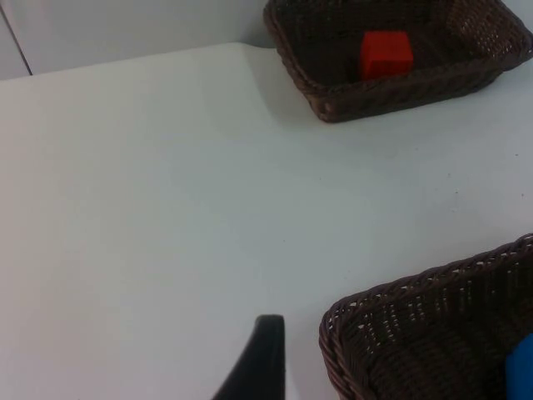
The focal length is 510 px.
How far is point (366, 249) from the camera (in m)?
0.504
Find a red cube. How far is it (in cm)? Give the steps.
Position in the image: (385, 54)
Endpoints: (360, 55), (411, 53)
Size in pixels = sqrt((411 - 360)^2 + (55 - 53)^2) = 51 px
Physical size: about 5.8 cm
Depth = focal length * physical size / size in pixels = 510 * 5.8 / 51 = 58.0 cm
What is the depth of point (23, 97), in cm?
63.6
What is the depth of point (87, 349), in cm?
44.2
